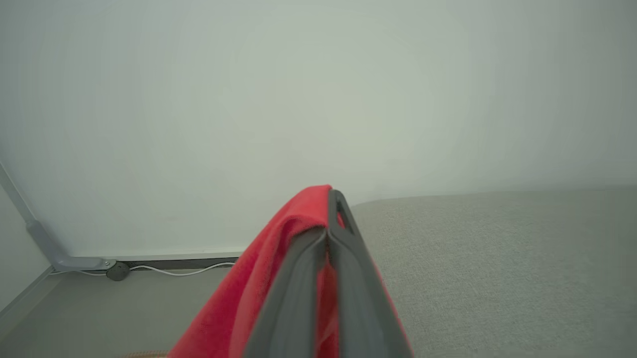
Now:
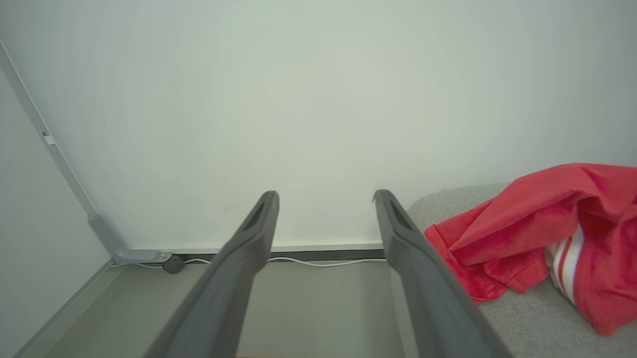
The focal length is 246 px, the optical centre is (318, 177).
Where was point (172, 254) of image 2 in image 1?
[116, 261]
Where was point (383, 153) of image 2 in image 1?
[322, 164]
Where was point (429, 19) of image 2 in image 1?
[356, 46]
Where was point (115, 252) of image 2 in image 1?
[55, 260]
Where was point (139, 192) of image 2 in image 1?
[81, 198]
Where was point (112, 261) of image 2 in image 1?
[52, 269]
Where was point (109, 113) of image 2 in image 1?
[48, 118]
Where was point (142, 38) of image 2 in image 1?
[83, 47]
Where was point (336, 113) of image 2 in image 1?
[277, 126]
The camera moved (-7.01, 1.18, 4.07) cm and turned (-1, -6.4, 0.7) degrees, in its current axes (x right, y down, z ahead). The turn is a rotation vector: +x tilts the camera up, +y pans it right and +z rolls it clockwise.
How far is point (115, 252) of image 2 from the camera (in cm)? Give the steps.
Match in image 1: (55, 260)
Lens distortion: too large to triangulate
Estimated depth ≈ 72.8 cm
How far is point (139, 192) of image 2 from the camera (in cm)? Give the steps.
Match in image 1: (81, 198)
Lens distortion: too large to triangulate
Estimated depth ≈ 66.7 cm
